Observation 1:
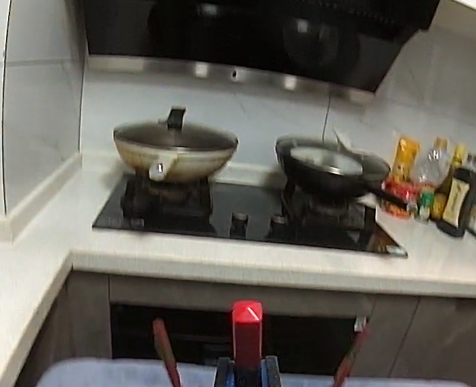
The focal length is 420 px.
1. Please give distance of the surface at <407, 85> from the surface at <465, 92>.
0.26 meters or so.
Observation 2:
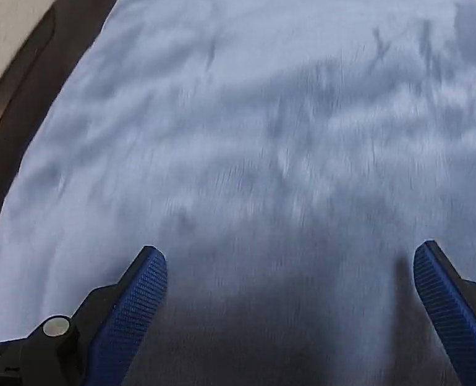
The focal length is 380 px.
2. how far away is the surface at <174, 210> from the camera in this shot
I'd say 0.15 meters.
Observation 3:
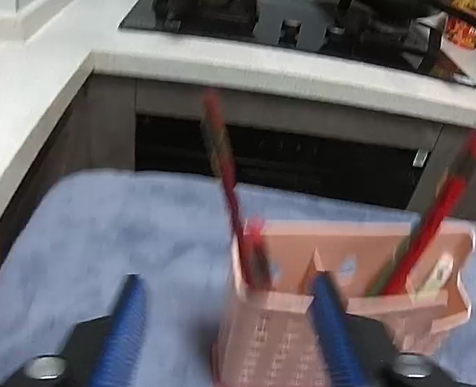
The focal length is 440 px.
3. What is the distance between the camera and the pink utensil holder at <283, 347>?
Roughly 0.28 meters.
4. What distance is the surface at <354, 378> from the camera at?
About 0.08 meters from the camera.
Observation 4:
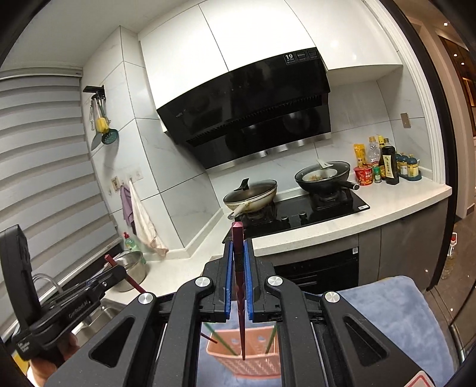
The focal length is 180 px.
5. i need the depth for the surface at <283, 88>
Looks like 0.76 meters.
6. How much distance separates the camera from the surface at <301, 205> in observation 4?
1.04 meters or so.
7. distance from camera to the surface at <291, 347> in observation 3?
0.28 meters or so.
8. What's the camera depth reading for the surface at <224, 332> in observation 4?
Maybe 0.30 meters.
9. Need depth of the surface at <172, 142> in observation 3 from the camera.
Its depth is about 0.84 meters.
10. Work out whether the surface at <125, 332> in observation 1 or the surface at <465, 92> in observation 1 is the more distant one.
It's the surface at <465, 92> in observation 1.
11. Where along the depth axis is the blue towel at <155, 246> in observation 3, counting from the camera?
Close to 0.46 meters.
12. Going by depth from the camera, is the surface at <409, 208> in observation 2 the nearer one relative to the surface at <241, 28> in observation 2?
yep
